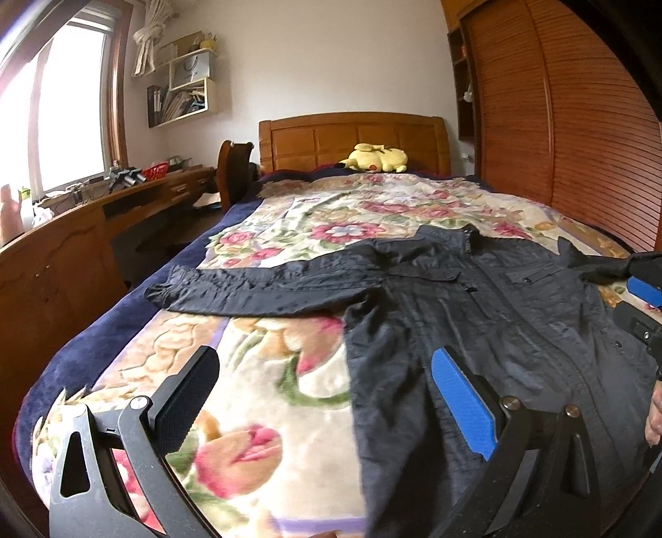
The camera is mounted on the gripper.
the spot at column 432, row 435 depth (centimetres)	16.7
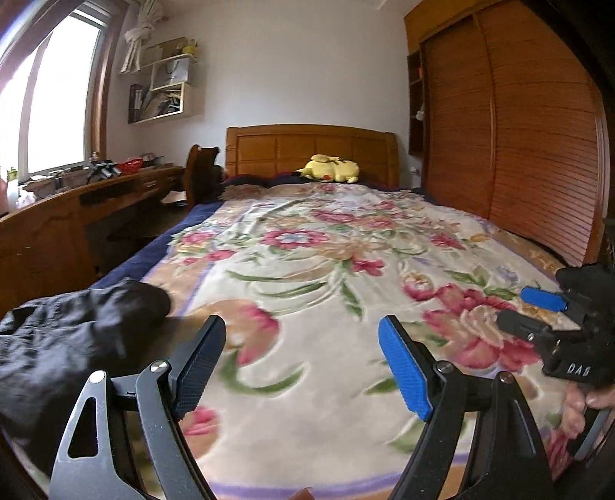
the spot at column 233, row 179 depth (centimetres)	151.0
